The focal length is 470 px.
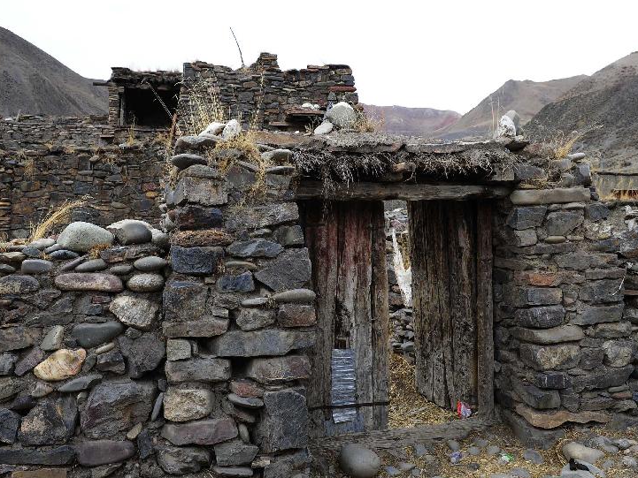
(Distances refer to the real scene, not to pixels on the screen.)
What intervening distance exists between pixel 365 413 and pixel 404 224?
5.86 m

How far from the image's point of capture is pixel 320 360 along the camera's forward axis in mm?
4099

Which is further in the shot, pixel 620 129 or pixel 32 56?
pixel 32 56

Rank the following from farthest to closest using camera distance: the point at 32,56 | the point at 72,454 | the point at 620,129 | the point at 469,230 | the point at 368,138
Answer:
the point at 32,56
the point at 620,129
the point at 469,230
the point at 368,138
the point at 72,454

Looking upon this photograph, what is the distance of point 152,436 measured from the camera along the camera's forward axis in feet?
9.85

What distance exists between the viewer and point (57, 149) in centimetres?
844

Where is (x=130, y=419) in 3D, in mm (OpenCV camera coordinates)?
(-1207, 1156, 3004)

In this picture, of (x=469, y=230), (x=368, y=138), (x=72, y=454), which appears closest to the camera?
(x=72, y=454)

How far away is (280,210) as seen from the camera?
10.3ft

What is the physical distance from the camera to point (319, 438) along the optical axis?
13.1 ft

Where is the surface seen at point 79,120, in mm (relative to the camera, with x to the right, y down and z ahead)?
(-5903, -2916, 11691)

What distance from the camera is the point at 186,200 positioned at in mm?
3036

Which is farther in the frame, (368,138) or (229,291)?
(368,138)

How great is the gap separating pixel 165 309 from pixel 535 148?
326cm

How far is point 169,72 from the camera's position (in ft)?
38.5

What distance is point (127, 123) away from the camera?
11994mm

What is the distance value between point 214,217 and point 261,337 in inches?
32.5

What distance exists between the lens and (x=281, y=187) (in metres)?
3.20

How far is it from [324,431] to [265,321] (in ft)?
5.36

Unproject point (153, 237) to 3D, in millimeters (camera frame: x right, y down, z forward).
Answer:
(-1155, -12, 3296)

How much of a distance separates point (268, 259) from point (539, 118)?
975 inches

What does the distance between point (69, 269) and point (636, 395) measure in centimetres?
461

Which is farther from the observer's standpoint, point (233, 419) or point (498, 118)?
point (498, 118)
